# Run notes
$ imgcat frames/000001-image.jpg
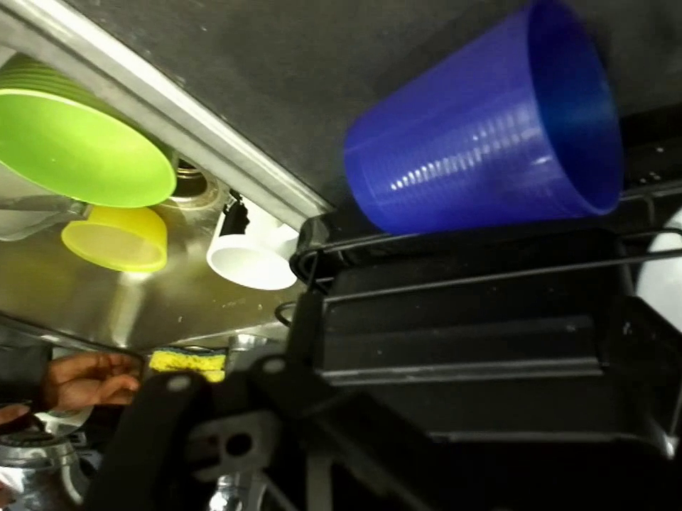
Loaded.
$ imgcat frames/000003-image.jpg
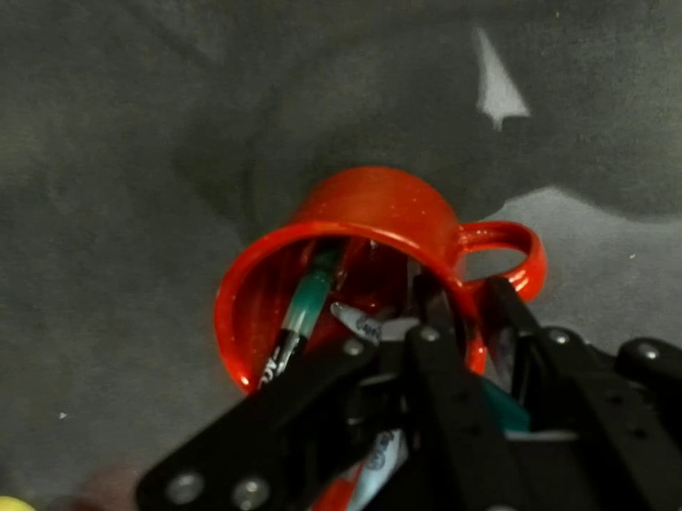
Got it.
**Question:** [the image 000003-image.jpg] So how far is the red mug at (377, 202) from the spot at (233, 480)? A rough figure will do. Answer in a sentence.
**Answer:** Between the red mug at (377, 202) and the spot at (233, 480), the distance is 11 centimeters.

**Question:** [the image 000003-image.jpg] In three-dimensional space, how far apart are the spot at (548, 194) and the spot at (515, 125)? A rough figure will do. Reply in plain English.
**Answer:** Straight-line distance, the spot at (548, 194) to the spot at (515, 125): 3 centimeters.

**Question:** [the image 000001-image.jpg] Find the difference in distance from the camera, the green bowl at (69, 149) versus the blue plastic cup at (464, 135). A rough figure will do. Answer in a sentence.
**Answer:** The green bowl at (69, 149) is more remote from the camera than the blue plastic cup at (464, 135) by 24 centimeters.

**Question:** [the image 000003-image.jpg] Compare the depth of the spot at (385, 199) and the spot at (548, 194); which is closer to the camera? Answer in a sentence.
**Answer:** Looking at the spot at (385, 199) and the spot at (548, 194), the camera sits closer to the spot at (385, 199).

